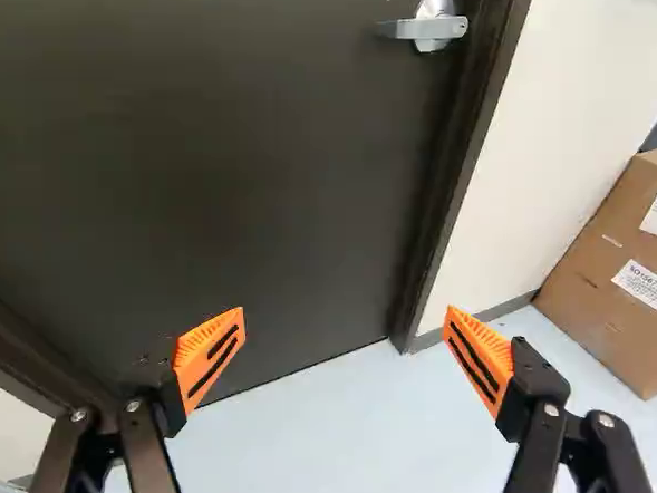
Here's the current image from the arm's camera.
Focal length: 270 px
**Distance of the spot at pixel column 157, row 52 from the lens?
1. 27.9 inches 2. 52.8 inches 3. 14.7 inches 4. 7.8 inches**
3

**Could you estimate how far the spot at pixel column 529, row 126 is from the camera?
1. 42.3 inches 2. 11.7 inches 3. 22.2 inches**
3

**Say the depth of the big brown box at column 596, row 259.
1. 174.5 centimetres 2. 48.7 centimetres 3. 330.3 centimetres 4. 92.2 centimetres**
4

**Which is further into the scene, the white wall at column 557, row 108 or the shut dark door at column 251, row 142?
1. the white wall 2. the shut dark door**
1

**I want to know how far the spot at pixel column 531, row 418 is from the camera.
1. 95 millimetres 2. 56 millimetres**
1

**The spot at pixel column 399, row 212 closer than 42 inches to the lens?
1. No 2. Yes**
2

